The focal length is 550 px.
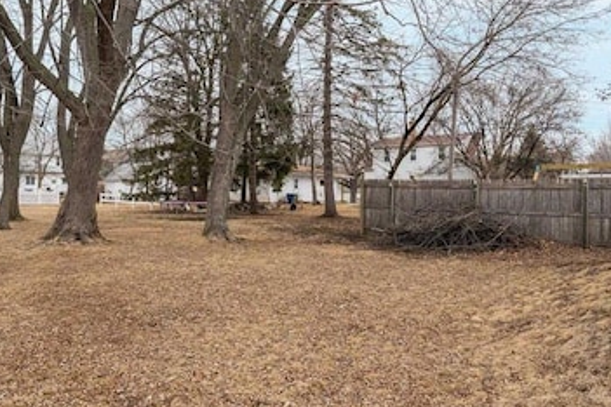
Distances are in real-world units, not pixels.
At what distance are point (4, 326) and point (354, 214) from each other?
19911 millimetres

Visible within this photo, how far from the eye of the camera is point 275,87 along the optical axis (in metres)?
12.3

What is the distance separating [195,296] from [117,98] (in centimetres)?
525

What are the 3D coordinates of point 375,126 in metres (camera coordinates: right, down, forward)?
(2.58, -2.95, 21.13)

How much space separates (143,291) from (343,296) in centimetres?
227

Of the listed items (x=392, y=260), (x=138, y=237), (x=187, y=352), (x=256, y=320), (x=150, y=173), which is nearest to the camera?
(x=187, y=352)

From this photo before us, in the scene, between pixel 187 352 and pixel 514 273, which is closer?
pixel 187 352

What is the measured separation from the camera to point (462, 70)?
13.3 metres

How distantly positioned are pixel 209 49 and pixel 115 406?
12.5 m

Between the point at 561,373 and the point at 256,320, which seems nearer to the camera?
the point at 561,373

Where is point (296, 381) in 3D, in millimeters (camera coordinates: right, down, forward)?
(-67, 1186, 3694)

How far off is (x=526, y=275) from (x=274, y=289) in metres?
3.70

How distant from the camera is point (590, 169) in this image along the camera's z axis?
24.2 m

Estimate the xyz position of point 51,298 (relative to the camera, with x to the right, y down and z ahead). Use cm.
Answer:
(-270, 101, 568)

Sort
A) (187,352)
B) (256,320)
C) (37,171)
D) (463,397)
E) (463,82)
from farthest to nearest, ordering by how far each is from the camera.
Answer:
(37,171) > (463,82) > (256,320) > (187,352) > (463,397)

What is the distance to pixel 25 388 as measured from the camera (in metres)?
3.37

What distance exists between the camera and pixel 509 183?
38.8 ft

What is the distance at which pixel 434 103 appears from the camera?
57.3ft

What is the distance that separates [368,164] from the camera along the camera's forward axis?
2331 centimetres

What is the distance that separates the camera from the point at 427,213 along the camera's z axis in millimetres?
11711

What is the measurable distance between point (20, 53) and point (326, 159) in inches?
571

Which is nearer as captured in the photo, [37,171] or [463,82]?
[463,82]

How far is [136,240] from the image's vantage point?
36.8 feet
